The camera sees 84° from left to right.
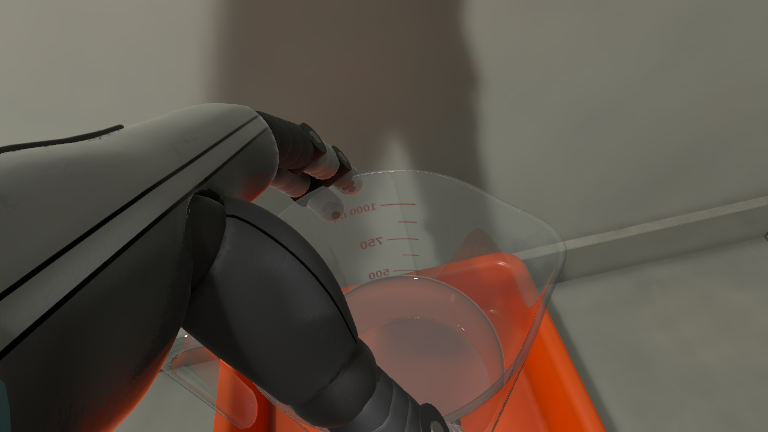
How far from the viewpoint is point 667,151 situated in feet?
1.647

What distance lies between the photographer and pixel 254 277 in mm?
81

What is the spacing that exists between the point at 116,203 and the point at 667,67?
494 millimetres

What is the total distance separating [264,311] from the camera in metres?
0.082

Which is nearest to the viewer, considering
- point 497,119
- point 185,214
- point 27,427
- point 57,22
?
point 27,427

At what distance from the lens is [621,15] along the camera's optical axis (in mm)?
370

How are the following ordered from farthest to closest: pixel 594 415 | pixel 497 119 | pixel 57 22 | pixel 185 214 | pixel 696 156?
pixel 696 156, pixel 497 119, pixel 57 22, pixel 594 415, pixel 185 214

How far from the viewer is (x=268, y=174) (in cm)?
11.6

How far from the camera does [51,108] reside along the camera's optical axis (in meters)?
0.350

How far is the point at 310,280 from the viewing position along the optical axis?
0.291 feet

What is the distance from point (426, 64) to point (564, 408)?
0.284 meters

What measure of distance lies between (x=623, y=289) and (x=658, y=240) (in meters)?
0.086

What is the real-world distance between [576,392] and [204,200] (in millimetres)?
256

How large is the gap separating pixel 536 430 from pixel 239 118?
0.943 ft

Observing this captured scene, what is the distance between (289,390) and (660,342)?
0.636m

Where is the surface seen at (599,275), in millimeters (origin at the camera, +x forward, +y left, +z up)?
(655, -329, -91)

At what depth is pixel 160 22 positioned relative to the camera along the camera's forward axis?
31.6 cm

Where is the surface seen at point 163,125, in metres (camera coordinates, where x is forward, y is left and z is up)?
(0.093, 0.048, 0.020)

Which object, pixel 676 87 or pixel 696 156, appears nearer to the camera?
pixel 676 87

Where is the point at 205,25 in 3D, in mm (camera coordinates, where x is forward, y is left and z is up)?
(323, 134, 143)

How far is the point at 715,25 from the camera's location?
392 millimetres

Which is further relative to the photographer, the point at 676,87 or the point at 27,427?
the point at 676,87

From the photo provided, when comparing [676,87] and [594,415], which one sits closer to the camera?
[594,415]
